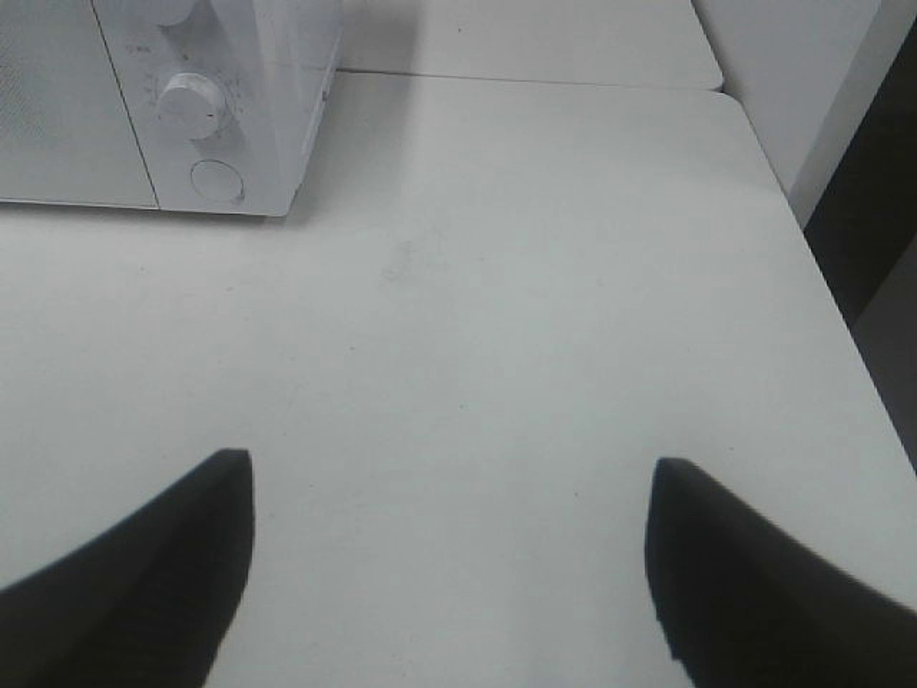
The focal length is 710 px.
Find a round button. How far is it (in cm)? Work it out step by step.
Location: (192, 108)
Endpoints: (172, 131), (212, 81)
Apparent size = sqrt((212 - 172)**2 + (131 - 81)**2) = 64 px
True size ~ 4.2 cm
Depth = focal length * true size / apparent size = 710 * 4.2 / 64 = 46.6 cm
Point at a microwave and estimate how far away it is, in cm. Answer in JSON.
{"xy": [141, 103], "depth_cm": 46.1}
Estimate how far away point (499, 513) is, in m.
0.385
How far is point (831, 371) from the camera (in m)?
0.465
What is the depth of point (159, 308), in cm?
47.7
